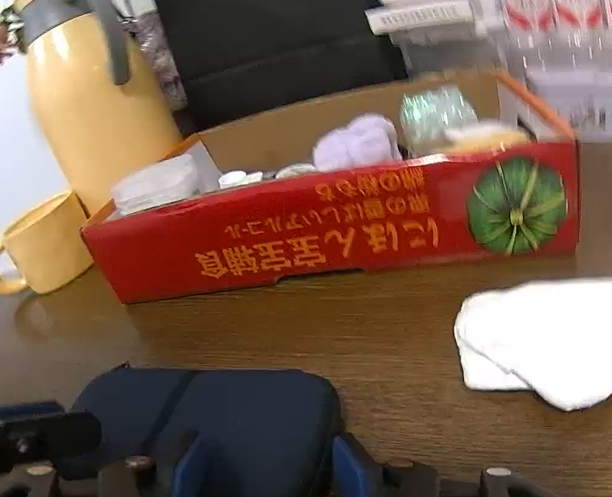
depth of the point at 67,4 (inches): 14
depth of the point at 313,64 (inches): 18
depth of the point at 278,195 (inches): 10
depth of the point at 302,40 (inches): 18
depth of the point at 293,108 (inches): 17
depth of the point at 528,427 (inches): 6
